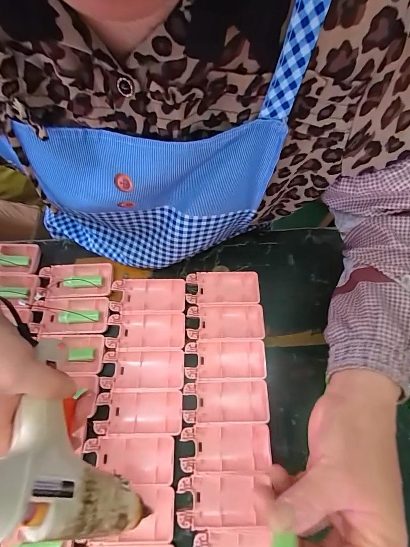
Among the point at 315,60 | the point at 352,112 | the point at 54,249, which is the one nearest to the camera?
the point at 315,60

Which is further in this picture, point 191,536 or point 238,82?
point 191,536

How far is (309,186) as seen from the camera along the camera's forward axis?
0.960ft

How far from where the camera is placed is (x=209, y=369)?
0.350 meters

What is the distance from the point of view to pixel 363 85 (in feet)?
0.654

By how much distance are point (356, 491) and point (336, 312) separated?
0.453 ft

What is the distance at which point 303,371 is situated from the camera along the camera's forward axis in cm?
34.9

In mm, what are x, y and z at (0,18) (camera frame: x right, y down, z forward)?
(-100, -125, 143)

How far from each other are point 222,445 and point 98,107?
1.115 feet

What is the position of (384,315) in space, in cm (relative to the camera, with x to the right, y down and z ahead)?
(14.4, 3.3, 23.2)

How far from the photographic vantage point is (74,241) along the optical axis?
413 millimetres

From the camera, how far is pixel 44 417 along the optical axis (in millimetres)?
229

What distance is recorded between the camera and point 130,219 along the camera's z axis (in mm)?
327

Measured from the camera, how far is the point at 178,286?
1.240ft

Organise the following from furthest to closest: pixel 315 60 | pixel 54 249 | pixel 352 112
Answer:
pixel 54 249, pixel 352 112, pixel 315 60

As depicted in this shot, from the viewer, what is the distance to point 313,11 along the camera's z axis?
0.169 metres

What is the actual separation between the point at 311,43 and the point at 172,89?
9.2 centimetres

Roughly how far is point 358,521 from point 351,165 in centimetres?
25.7

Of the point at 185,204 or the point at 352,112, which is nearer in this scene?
the point at 352,112

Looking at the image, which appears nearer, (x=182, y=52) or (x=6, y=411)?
(x=182, y=52)

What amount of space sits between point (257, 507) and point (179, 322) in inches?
8.08

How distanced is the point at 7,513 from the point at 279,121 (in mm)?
315

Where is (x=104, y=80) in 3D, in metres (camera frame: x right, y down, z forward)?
(-0.067, -0.128, 0.193)
